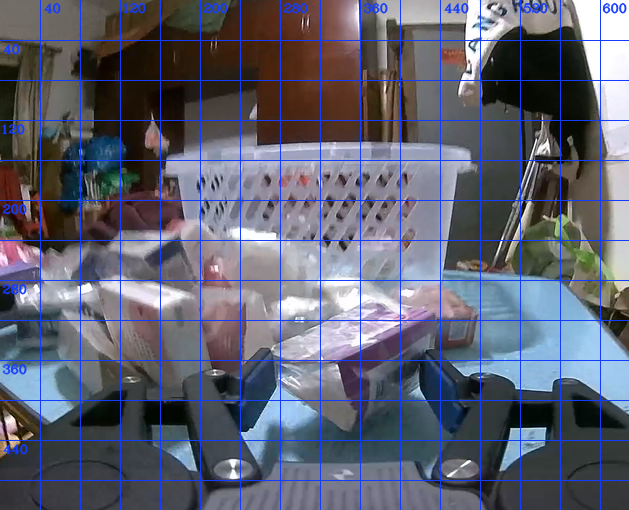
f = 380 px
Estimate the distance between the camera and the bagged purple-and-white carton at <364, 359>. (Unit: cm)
11.7 cm

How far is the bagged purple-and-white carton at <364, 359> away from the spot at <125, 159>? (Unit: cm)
367.0 cm

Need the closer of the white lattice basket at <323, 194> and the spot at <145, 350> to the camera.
the spot at <145, 350>

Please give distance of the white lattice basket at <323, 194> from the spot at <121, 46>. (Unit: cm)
386.6 cm

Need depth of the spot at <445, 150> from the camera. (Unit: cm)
27.9 cm

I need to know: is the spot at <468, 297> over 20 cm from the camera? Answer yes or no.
yes

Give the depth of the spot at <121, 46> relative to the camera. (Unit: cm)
301.6 cm

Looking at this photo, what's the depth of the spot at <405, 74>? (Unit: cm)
267.8 cm

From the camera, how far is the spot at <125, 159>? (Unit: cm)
319.2 cm

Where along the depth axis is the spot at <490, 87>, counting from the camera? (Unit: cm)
109.5 cm

